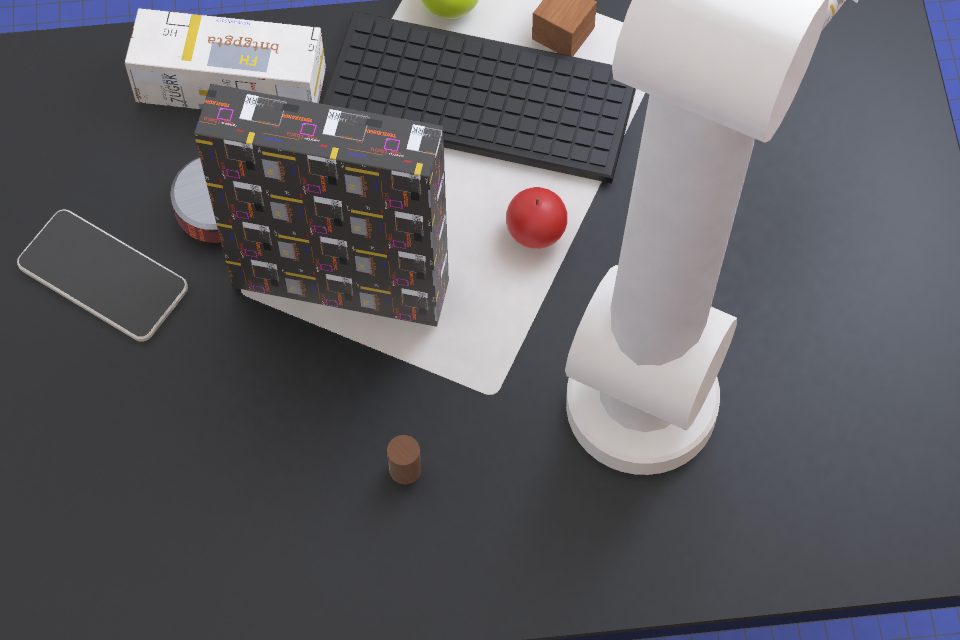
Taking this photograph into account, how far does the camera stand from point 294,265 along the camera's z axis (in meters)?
1.85

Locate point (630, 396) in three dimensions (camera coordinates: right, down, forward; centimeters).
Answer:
(13.0, 6.6, 172.3)

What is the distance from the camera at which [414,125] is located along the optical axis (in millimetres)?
1670

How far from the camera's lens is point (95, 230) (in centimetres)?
193.9

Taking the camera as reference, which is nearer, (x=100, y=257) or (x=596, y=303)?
(x=596, y=303)

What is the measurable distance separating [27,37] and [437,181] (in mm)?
577

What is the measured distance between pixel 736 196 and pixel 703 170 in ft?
0.22

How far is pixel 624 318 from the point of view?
1662mm

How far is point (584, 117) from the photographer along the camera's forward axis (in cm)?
198.3

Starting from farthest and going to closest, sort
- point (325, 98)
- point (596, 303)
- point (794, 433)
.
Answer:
point (325, 98)
point (794, 433)
point (596, 303)

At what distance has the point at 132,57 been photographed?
195.2cm

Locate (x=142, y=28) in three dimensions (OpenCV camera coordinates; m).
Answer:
(-0.333, -0.287, 1.967)

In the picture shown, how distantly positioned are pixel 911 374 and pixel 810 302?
4.62 inches

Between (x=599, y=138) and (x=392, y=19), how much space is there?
0.25 m

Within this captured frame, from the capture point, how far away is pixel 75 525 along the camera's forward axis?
1.81m

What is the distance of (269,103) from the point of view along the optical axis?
168.0 centimetres
